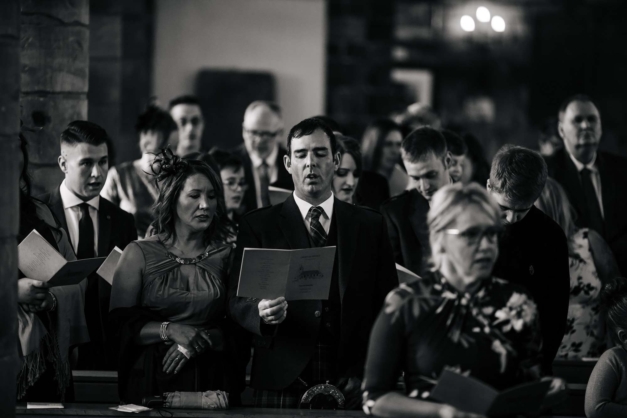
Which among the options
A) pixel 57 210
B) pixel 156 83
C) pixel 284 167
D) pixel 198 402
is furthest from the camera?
pixel 156 83

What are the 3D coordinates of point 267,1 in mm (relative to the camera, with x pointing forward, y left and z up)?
(18543, 519, 2360)

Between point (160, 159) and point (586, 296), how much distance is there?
280 cm

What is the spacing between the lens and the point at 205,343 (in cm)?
636

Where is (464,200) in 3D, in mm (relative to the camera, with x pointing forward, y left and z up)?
(4430, -410, 23)

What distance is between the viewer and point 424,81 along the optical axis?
19612 millimetres

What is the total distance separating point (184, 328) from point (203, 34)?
39.8ft

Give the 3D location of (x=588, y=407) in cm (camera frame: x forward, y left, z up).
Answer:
(629, -106, -76)

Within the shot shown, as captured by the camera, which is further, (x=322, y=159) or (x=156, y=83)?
(x=156, y=83)

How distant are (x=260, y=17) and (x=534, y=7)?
3.62 m

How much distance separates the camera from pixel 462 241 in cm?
438

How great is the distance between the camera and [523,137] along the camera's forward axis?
20086 millimetres

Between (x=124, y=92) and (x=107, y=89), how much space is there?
0.97m

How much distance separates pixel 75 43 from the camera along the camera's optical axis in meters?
9.41

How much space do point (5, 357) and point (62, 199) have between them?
277cm

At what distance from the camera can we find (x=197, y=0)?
1821cm

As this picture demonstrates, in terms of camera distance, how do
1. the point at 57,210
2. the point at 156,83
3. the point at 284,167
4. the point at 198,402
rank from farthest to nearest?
the point at 156,83
the point at 284,167
the point at 57,210
the point at 198,402

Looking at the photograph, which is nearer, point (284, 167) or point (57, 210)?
point (57, 210)

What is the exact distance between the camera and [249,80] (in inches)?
717

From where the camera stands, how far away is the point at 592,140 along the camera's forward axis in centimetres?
967

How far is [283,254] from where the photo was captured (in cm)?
574

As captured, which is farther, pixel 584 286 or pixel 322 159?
pixel 584 286

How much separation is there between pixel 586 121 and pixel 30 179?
343 cm
